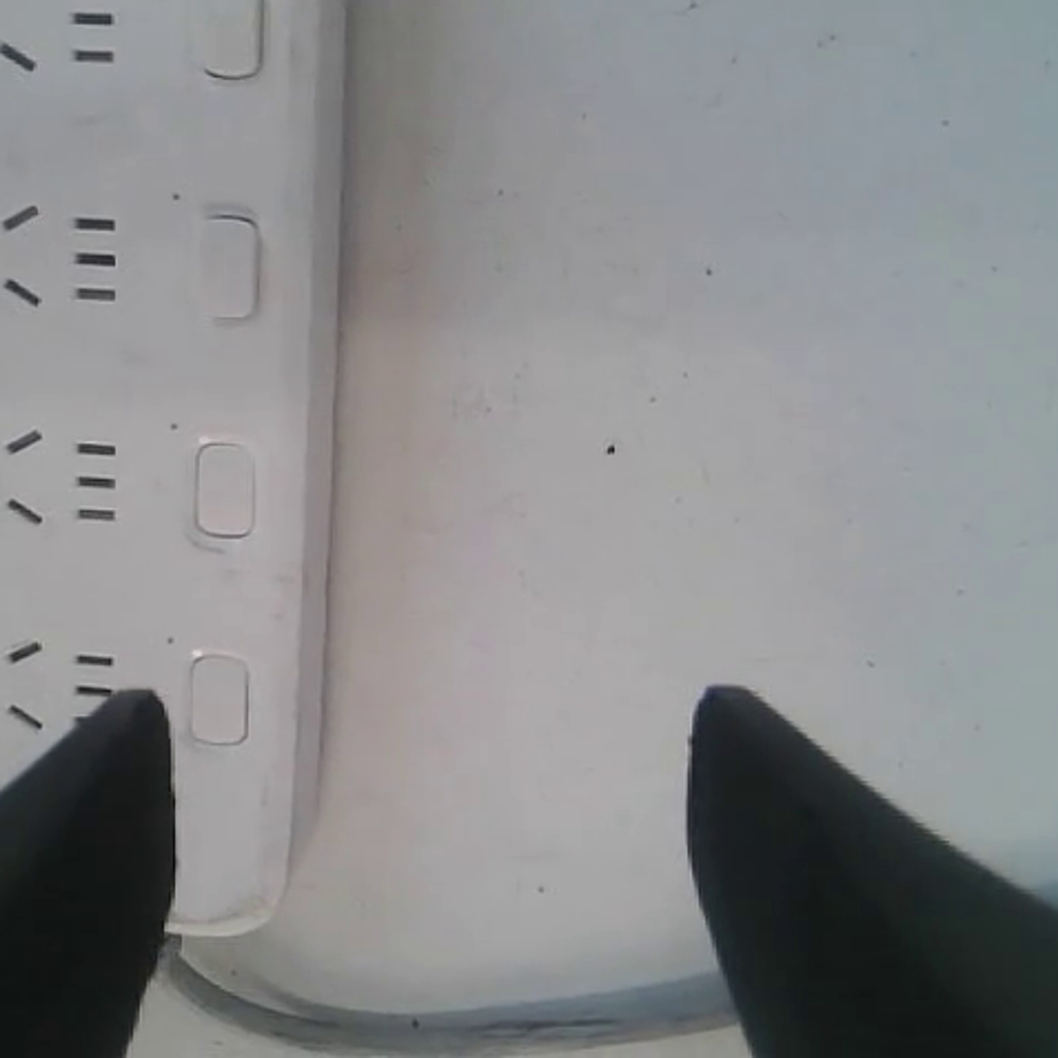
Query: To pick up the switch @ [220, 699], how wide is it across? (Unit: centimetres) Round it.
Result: 1 centimetre
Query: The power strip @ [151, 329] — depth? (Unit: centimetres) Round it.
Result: 21 centimetres
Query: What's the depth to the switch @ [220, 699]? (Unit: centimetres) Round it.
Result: 22 centimetres
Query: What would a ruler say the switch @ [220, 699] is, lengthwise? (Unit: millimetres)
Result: 18 millimetres
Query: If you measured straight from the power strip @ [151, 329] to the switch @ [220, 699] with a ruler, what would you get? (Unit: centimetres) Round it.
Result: 7 centimetres
